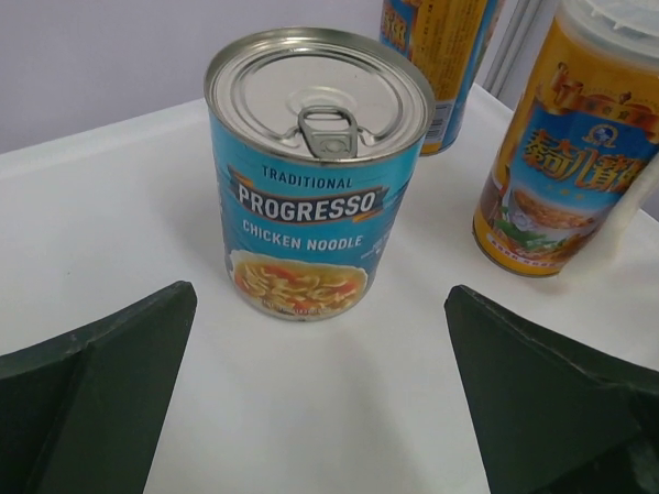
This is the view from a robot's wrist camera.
How much approach distance remains between the fingertips and the blue-labelled tin at pixel [321, 112], in metres? Tell me briefly.

About 0.053 m along the axis.

How much approach distance remains between the fingertips and the orange can at pixel [595, 112], in metres? Tell me briefly.

About 0.056 m along the axis.

Does the ray from the fingers go within 0.05 m of the orange can at pixel [595, 112]? (yes/no)

No

